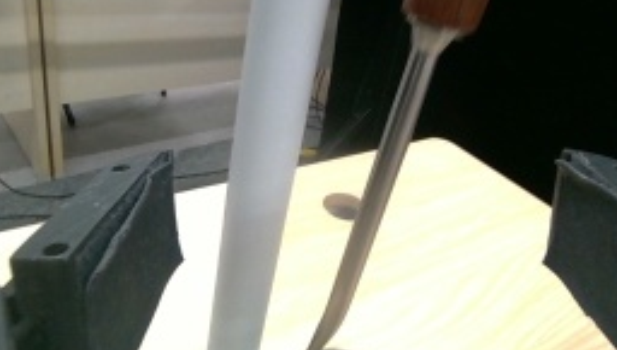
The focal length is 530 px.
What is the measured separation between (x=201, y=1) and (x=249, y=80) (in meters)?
1.520

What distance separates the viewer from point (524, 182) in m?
1.360

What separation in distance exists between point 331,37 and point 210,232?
4.985 feet

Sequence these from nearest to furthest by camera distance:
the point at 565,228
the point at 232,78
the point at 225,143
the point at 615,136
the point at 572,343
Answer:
the point at 565,228 → the point at 572,343 → the point at 615,136 → the point at 232,78 → the point at 225,143

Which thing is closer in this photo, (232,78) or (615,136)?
(615,136)

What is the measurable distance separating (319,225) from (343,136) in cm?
110.8

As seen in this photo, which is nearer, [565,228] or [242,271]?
[565,228]

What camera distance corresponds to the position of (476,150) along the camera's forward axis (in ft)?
4.771

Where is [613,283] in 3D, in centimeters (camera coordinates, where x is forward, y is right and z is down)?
(8.4, 4.9, 1.7)

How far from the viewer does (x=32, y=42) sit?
1279mm

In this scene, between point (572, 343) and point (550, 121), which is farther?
point (550, 121)

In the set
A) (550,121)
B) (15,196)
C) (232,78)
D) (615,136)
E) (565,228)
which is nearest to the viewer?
(565,228)

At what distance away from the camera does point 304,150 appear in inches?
77.38

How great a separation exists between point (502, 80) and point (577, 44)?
20.8 cm

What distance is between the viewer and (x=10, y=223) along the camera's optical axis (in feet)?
4.418

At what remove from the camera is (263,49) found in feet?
0.414

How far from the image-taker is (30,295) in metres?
0.067

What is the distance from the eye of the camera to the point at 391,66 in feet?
5.023

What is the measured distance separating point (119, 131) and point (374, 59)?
0.905 meters

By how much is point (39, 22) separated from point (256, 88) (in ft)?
4.417

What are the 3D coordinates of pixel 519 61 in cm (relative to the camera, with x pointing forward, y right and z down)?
(128.2, 52.6, -28.3)

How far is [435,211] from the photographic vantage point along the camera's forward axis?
1.946 ft

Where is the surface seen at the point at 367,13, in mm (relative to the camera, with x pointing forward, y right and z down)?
(1436, 165, -451)
